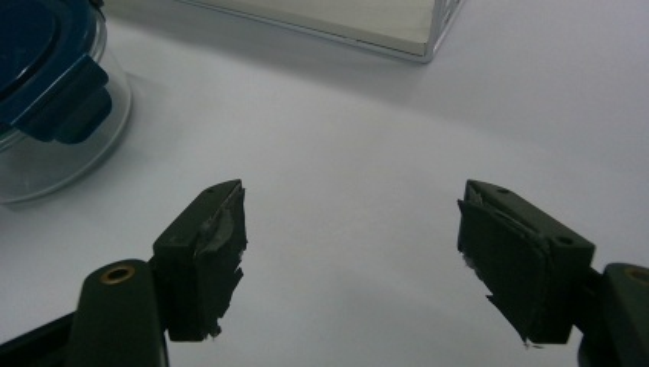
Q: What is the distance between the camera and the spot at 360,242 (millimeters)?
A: about 175 mm
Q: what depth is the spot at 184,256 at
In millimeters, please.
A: about 67 mm
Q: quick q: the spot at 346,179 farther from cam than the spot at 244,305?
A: yes
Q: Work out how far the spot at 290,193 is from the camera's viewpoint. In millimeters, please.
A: about 195 mm
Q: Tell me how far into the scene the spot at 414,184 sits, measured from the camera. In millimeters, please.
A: about 188 mm
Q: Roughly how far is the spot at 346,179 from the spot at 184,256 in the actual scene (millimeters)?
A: about 135 mm
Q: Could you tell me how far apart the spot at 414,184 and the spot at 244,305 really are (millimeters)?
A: about 111 mm
